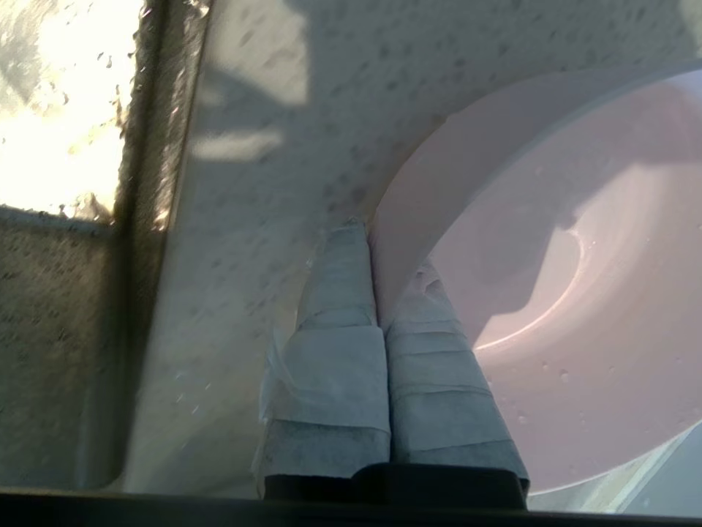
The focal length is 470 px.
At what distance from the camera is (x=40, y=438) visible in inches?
7.47

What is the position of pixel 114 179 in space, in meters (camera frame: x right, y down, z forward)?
(-0.151, -0.054, 0.290)

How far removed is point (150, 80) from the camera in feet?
0.90

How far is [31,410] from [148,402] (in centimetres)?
8.4

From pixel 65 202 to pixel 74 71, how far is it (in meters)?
0.08

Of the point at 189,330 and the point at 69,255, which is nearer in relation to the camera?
the point at 189,330

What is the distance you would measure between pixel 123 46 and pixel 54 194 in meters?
0.10

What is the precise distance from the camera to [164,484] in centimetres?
17.1

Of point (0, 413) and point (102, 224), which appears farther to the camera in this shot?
point (102, 224)

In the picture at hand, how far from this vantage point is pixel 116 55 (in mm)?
269

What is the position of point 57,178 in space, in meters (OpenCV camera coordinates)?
(-0.184, -0.053, 0.282)

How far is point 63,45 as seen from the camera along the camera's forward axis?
26.0cm

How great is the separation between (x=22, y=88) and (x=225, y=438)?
24.0 centimetres

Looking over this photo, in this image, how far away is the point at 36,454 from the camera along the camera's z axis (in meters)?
0.18

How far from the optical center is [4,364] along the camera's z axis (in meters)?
0.21

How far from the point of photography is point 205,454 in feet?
0.56

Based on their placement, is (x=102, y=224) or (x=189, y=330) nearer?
(x=189, y=330)
